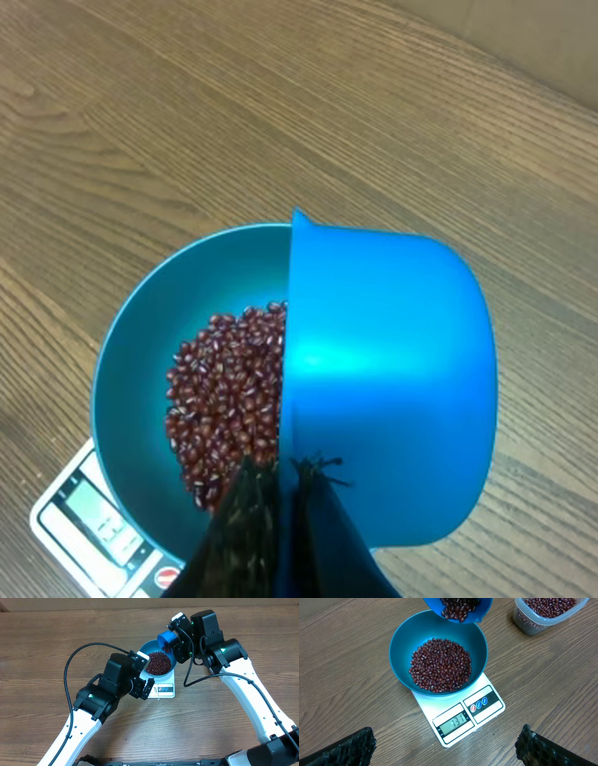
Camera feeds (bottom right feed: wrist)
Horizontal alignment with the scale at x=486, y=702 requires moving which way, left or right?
Right
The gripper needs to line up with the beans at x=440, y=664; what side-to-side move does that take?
Left 16 mm
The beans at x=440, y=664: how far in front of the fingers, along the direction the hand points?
About 215 mm
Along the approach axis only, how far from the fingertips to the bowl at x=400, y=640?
About 217 mm
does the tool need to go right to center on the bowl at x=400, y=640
No
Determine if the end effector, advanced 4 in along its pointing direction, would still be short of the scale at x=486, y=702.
Yes
